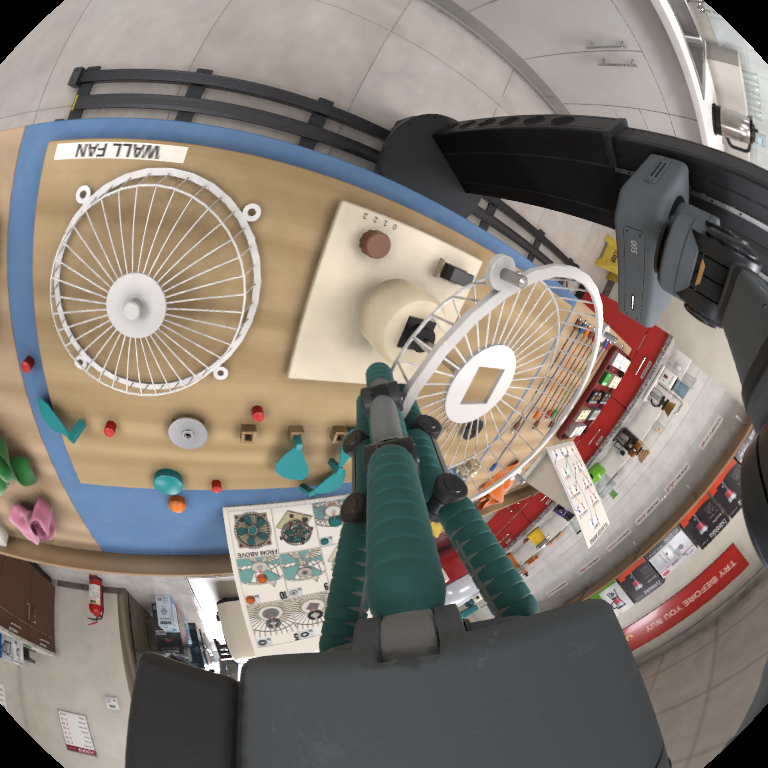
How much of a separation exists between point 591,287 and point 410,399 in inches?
6.22

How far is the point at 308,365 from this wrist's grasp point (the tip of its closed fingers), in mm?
196

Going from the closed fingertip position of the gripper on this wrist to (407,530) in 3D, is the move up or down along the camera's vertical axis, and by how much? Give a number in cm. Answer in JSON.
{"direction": "down", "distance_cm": 2.2}

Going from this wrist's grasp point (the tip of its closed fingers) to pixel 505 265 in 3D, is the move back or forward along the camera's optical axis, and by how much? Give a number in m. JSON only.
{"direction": "back", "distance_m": 0.050}

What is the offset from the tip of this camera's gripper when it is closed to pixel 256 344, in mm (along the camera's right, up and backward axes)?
(-144, 53, -140)

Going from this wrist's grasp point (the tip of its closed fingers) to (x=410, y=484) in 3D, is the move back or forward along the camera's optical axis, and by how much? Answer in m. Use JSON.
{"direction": "back", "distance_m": 0.100}

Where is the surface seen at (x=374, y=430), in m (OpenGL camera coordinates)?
(-0.004, -0.018, -0.116)

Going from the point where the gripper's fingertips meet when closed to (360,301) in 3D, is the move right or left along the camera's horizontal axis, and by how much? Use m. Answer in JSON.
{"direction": "left", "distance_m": 0.027}

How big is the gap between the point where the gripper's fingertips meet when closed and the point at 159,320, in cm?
20.6

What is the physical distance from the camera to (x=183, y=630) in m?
2.150

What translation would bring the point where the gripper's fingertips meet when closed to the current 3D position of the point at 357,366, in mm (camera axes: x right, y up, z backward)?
(-34, 31, -205)

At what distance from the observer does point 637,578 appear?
1.410 meters

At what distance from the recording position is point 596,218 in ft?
1.721

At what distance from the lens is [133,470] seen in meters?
0.319

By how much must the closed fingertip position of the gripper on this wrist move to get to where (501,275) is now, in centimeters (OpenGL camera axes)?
(5.5, 5.9, 4.9)

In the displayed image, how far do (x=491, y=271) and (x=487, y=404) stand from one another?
0.166 m

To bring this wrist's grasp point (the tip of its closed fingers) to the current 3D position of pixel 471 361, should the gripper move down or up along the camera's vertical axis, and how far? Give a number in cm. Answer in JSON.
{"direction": "up", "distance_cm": 2.6}

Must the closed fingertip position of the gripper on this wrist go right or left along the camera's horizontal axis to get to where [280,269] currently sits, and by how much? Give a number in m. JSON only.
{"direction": "left", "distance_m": 0.106}

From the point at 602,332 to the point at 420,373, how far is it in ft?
0.669

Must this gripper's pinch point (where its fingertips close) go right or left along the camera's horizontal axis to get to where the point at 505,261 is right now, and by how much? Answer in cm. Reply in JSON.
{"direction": "right", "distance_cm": 5.7}
